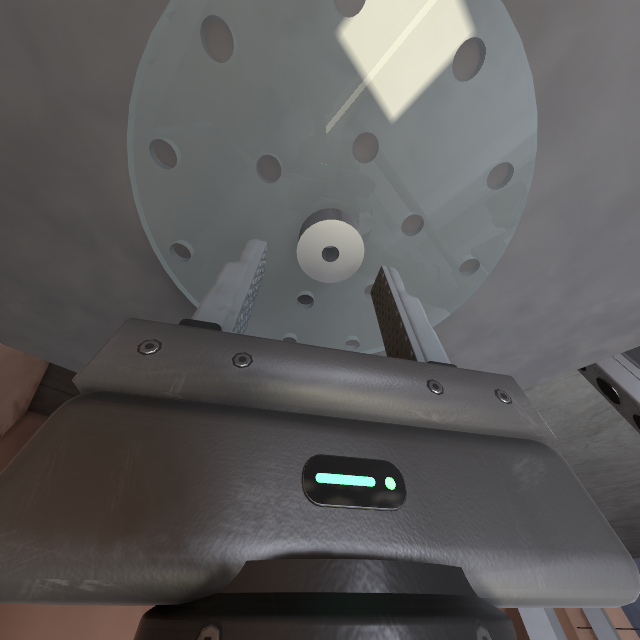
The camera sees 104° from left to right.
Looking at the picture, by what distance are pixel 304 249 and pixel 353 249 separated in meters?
0.031

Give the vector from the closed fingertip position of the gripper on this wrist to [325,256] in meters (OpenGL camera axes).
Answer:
(0.002, 0.012, -0.021)

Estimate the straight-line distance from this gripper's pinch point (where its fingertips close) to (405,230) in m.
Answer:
0.076

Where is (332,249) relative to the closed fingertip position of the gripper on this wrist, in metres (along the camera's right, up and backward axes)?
(0.008, 0.020, -0.030)

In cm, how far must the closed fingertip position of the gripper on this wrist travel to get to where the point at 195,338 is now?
10.0

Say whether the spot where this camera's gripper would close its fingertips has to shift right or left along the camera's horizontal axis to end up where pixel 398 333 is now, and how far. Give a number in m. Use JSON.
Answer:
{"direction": "right", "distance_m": 0.033}

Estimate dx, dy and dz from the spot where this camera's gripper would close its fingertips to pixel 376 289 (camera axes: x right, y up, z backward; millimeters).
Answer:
(32, -13, 2)

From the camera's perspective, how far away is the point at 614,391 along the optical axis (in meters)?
0.535

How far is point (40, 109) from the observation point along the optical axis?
0.137 metres

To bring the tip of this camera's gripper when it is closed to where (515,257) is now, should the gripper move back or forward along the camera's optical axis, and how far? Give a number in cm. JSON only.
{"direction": "forward", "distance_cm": 4.5}

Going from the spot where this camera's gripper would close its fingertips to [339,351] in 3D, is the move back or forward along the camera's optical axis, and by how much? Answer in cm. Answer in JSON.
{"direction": "back", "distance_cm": 8.1}

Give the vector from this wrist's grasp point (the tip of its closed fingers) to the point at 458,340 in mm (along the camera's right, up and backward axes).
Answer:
(139, -52, -104)

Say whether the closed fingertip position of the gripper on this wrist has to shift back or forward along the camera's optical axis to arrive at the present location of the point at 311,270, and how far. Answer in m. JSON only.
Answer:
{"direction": "forward", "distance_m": 0.021}

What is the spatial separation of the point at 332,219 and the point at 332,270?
0.111ft

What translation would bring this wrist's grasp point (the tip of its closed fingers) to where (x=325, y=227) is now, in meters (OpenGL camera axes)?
(0.002, 0.025, -0.002)

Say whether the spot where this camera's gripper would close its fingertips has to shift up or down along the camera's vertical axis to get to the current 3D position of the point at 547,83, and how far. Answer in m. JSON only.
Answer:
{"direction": "up", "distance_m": 0.093}

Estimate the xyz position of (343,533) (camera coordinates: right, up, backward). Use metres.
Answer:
(0.004, -0.033, -0.039)

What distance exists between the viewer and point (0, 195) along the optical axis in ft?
0.543

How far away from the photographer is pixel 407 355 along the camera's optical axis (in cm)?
9.9
